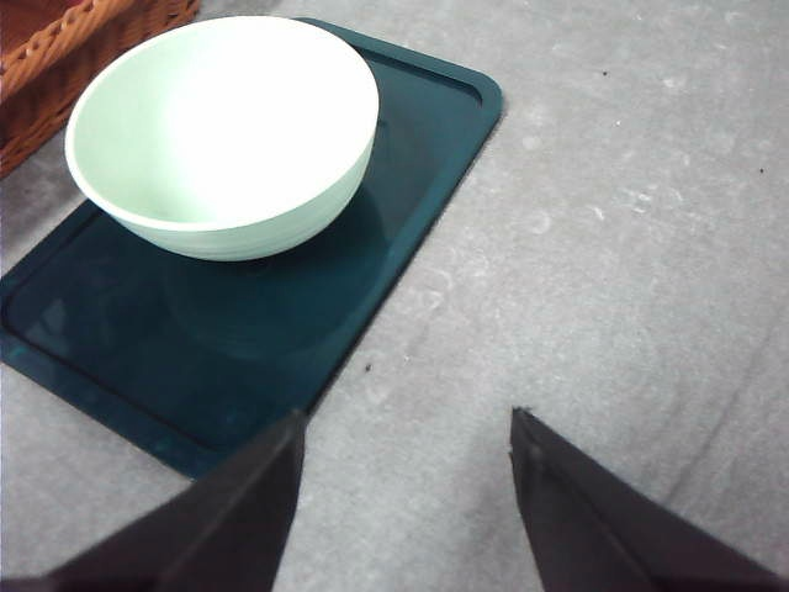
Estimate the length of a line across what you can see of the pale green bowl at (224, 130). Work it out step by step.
Real span ≈ 12.6 cm
Edge pixels: (64, 138), (374, 138)
Span in the image = 374 − 64 = 310 px
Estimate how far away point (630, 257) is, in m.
0.273
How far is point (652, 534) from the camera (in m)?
0.076
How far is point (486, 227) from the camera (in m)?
0.284
